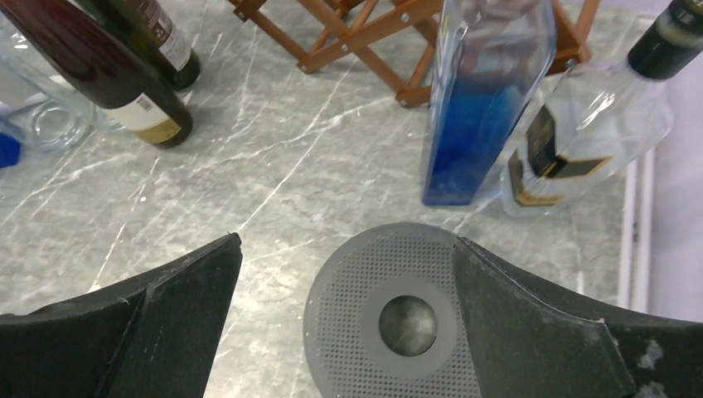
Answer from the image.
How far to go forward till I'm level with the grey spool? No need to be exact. Around 4 inches forward.
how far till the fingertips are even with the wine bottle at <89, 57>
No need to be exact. Something like 10 inches.
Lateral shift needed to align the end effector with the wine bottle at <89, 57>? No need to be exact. Maybe 10 inches left.
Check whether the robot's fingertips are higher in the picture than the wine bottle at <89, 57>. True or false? False.
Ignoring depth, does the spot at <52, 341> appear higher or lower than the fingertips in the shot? In the shot, the spot at <52, 341> appears lower than the fingertips.
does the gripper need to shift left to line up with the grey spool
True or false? false
